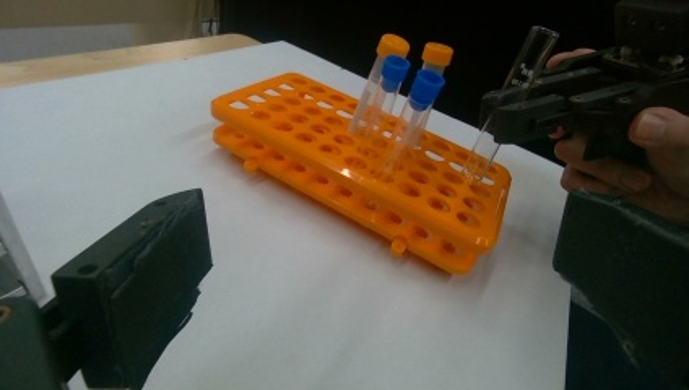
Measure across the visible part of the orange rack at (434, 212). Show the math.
True size ≈ 24.0 cm
Opposite edges: (216, 99), (498, 233)
Size in pixels = √((498 − 216)² + (233 − 99)²) = 312 px
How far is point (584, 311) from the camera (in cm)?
26.8
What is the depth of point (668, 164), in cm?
22.6
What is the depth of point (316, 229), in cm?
27.0
